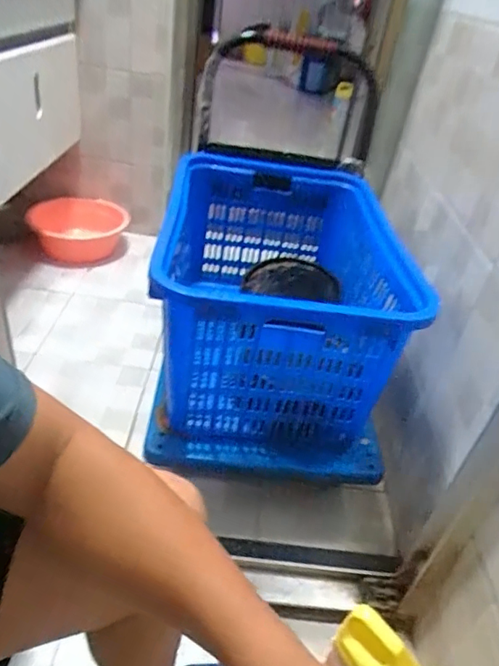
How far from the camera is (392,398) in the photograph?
105.2 centimetres

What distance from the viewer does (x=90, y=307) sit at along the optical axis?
159.1 centimetres

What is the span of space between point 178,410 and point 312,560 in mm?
382

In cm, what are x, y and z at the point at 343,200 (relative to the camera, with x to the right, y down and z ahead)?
(24.0, -33.9, 126.3)

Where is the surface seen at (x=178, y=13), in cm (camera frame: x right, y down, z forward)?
(-25.7, -114.9, 177.6)

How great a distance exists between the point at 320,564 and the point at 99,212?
1427mm

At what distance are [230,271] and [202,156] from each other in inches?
13.06

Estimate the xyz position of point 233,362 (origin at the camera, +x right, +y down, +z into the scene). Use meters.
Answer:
(-0.027, 0.050, 0.844)

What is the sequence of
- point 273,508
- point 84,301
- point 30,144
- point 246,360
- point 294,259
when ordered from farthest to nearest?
1. point 84,301
2. point 30,144
3. point 294,259
4. point 273,508
5. point 246,360

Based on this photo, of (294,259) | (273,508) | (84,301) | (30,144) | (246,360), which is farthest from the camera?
(84,301)

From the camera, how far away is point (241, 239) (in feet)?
4.51

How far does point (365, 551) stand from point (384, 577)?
91 millimetres

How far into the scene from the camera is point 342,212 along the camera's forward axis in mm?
1282

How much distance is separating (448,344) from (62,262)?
4.362 feet

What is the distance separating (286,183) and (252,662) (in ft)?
3.76

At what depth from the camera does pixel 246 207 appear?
4.307ft

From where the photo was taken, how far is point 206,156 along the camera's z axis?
4.106ft

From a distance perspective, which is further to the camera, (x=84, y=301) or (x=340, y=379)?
(x=84, y=301)

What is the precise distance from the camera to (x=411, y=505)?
102.5cm

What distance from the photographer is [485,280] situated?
2.683 ft

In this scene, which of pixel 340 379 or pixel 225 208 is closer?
pixel 340 379

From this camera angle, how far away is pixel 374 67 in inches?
49.49

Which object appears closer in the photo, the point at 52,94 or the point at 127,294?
the point at 52,94
